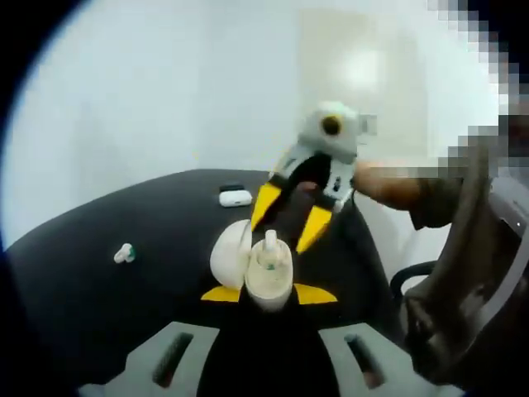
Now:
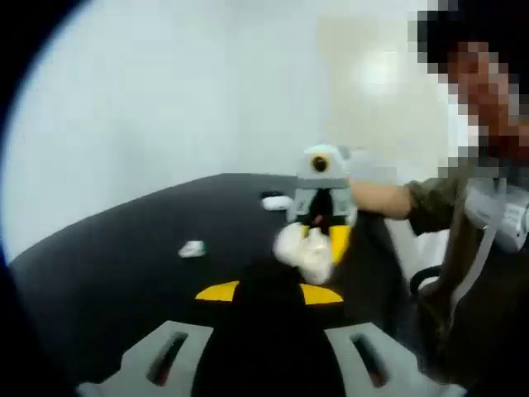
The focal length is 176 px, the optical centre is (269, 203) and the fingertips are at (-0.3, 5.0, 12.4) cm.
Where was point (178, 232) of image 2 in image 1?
[117, 235]
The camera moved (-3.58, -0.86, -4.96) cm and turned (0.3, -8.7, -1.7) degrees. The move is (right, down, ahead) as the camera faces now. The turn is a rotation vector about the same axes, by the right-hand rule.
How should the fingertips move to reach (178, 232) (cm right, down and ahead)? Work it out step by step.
In image 1: (117, 235)
Lens distortion: too large to triangulate
Depth by eye ≈ 25.9 cm
Right of the camera ≈ -15.2 cm
Down from the camera ≈ 4.8 cm
Offset = (right, down, depth) - fingertips = (-15.2, 4.8, 25.9) - (-0.3, 5.0, 12.4) = (-14.9, -0.2, 13.5) cm
If I closed now, would that point be between the fingertips? no
